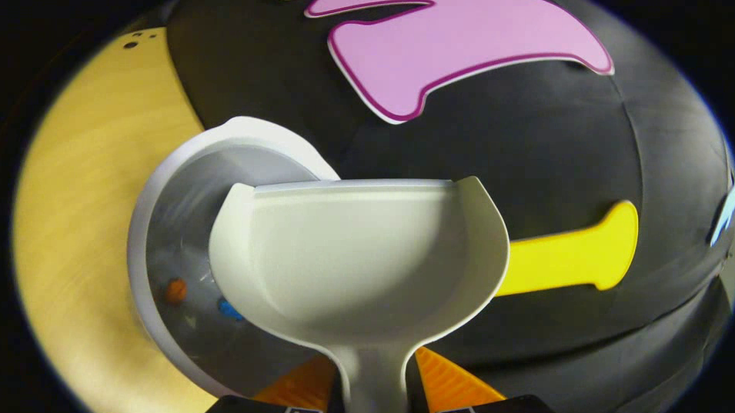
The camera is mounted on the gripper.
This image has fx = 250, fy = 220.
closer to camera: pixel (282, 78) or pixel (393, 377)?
Pixel (393, 377).
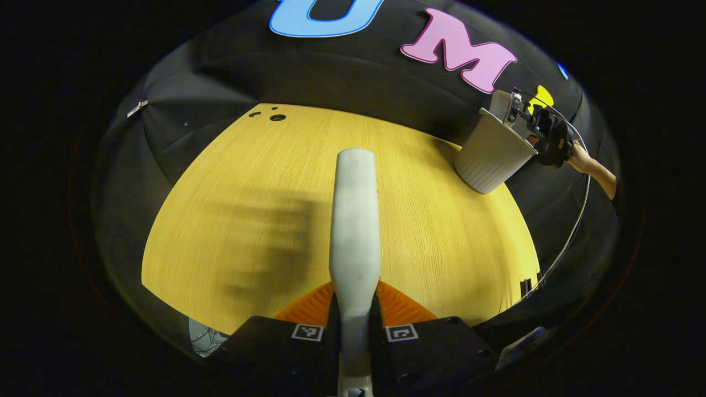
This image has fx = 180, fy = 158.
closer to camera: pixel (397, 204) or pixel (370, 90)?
Pixel (397, 204).
